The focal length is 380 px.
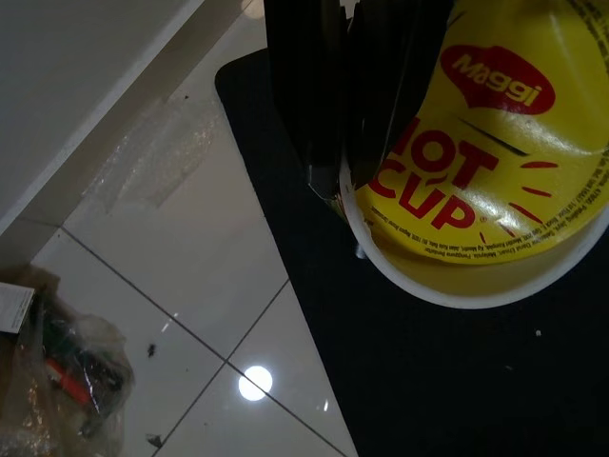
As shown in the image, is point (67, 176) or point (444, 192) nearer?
point (444, 192)

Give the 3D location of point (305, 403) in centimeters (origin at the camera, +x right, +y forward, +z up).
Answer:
(-0.2, 61.0, -27.3)

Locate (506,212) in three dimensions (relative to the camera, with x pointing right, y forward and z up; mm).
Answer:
(60, 111, 7)

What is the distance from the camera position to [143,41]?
0.550m

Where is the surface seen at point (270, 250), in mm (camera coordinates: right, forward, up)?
(-61, 632, -24)

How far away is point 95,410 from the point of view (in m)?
0.573

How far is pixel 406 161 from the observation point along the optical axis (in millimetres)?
115

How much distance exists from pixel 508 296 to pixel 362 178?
0.054 metres

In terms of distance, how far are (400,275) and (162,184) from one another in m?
0.608

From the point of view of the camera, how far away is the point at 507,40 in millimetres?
96

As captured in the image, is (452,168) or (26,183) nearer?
(452,168)

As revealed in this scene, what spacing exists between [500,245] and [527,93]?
0.141 ft

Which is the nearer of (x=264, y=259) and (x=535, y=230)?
(x=535, y=230)

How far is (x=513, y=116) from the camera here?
0.103 metres

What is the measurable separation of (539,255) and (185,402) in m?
0.620

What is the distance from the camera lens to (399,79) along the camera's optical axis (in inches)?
2.59

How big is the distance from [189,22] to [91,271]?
43.8 centimetres

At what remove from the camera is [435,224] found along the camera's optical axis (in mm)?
117

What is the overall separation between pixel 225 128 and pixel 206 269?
0.243 metres

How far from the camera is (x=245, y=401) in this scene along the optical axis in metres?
0.609

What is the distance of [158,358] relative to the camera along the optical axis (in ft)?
1.992
